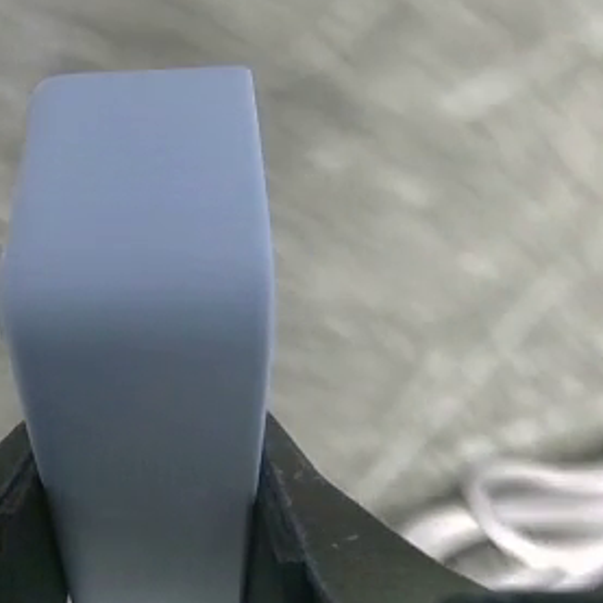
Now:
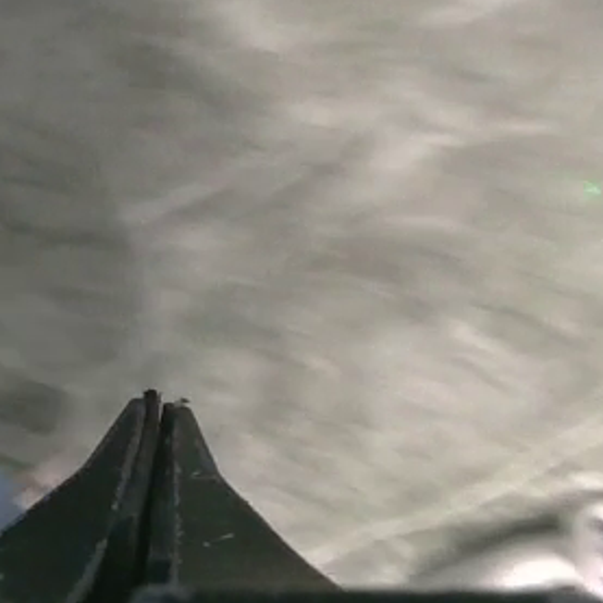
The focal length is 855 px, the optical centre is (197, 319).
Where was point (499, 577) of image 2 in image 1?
[421, 541]
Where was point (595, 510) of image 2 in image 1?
[491, 473]
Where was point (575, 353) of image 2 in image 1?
[370, 350]
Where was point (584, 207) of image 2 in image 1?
[294, 254]
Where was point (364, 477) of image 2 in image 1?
hidden
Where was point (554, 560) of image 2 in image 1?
[457, 516]
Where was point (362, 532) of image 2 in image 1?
hidden
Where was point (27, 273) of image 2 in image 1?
out of view
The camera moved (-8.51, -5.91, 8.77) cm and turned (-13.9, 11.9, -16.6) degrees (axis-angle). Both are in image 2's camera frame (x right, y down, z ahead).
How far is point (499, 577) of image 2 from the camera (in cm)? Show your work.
Match in image 1: (421, 541)
Lens distortion: small
Without the rotation = (421, 541) rotated by (13.9, -11.9, 16.6) degrees = (197, 354)
Disparity in x = 197 - 499 = -302 px
Pixels from centre = 197 - 197 = 0 px
Depth = (focal length * move right - pixels from centre * move ahead) / disparity = (855 * (-8.51) - 0 * 8.77) / (-302) = (-7276.05 - 0) / (-302) = -7276.05 / (-302) = 24.1 cm
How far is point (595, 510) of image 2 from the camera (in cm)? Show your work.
Match in image 1: (491, 473)
Lens distortion: small
Without the rotation = (491, 473) rotated by (13.9, -11.9, 16.6) degrees = (278, 312)
Disparity in x = 278 - 595 = -317 px
Pixels from centre = 278 - 197 = 81 px
Depth = (focal length * move right - pixels from centre * move ahead) / disparity = (855 * (-8.51) - 81 * 8.77) / (-317) = (-7276.05 - 710.37) / (-317) = -7986.42 / (-317) = 25.2 cm
